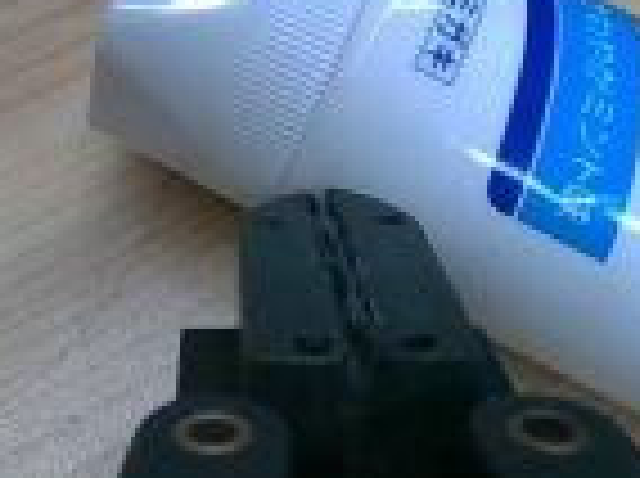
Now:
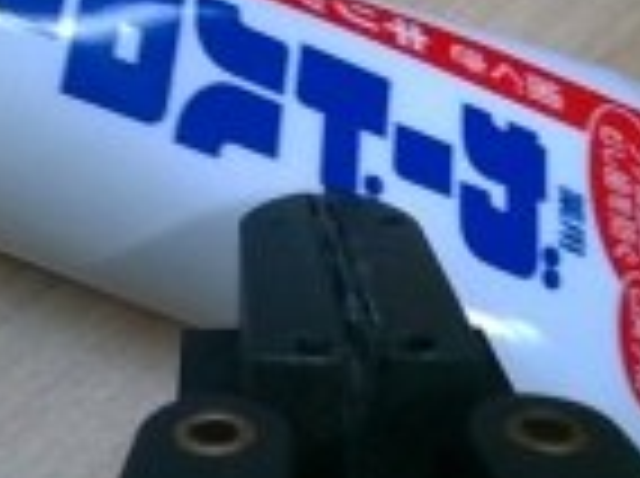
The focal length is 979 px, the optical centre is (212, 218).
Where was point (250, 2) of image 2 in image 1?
out of view
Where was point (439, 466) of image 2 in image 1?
on the gripper
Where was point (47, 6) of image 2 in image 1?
out of view
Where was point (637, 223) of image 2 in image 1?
out of view
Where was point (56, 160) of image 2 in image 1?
out of view
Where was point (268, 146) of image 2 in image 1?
out of view
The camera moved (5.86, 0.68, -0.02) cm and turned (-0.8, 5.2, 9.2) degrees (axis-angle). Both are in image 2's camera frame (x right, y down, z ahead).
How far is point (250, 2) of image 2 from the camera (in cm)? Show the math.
Same point in image 1: out of view, so can't triangulate
Estimated depth ≈ 11.3 cm
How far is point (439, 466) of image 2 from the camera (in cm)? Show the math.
Same point in image 1: it moves with the camera, so can't triangulate
Estimated depth ≈ 7.5 cm
